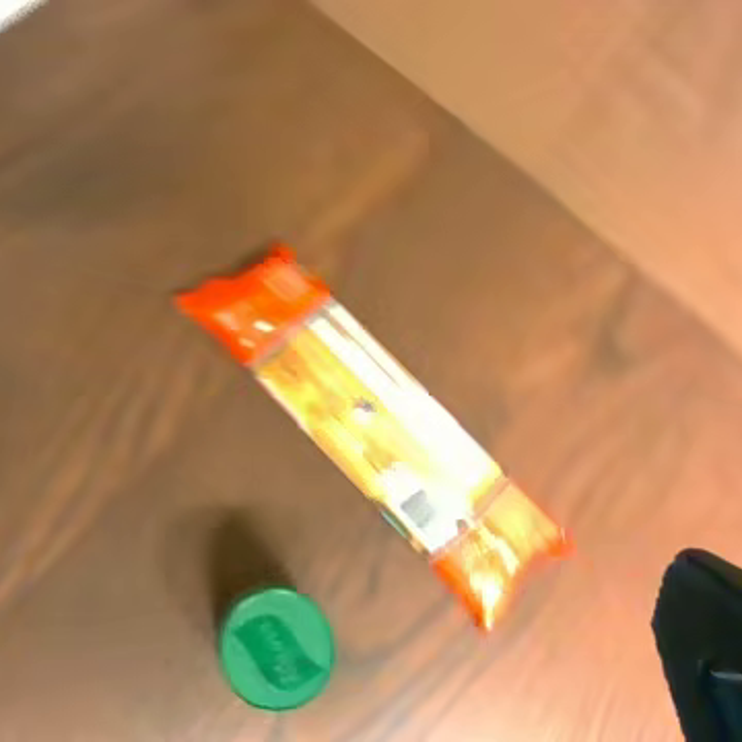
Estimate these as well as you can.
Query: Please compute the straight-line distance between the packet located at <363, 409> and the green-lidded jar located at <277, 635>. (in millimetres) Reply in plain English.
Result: Measured point to point, the packet located at <363, 409> and the green-lidded jar located at <277, 635> are 166 mm apart.
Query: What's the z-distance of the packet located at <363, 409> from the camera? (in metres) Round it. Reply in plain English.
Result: The range from the camera to the packet located at <363, 409> is 0.47 m.
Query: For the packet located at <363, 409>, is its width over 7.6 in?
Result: No
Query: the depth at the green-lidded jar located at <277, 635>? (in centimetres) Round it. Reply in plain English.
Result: From where the picture was taken, the green-lidded jar located at <277, 635> is about 38 cm away.
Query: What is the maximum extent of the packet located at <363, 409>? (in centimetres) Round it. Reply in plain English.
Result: Taking its longest dimension, the packet located at <363, 409> measures about 30 cm.
